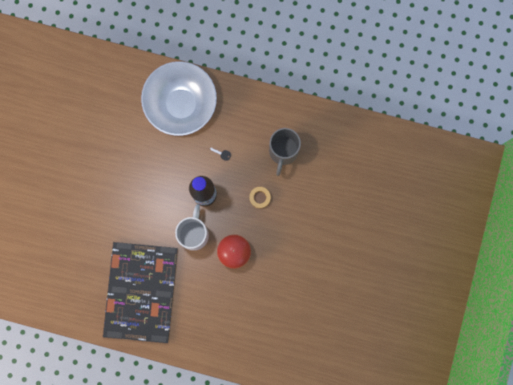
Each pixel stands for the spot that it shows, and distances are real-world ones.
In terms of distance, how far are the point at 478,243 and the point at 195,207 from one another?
27.83 inches

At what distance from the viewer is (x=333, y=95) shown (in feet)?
10.433

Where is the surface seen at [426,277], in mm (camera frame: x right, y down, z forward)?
(420, 208, 2264)

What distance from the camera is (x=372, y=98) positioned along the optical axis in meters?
3.179

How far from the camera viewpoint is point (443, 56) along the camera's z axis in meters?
3.194

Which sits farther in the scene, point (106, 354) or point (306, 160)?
point (106, 354)

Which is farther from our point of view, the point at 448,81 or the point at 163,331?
the point at 448,81

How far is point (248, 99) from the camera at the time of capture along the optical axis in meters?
2.312

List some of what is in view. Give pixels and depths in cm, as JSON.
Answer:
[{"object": "bottle", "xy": [203, 191], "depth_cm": 209.1}, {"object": "bowl", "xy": [179, 98], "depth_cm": 230.9}]

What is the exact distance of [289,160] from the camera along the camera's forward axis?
2237 mm

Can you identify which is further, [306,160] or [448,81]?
[448,81]

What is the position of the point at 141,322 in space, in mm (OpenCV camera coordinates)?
(-280, 318, 2239)

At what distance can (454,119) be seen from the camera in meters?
3.171

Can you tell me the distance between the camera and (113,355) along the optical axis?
3.084m

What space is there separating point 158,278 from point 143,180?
247 millimetres

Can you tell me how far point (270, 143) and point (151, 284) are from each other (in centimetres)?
45.4

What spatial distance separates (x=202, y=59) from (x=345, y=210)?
1.120 meters

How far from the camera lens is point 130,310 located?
2.242 m
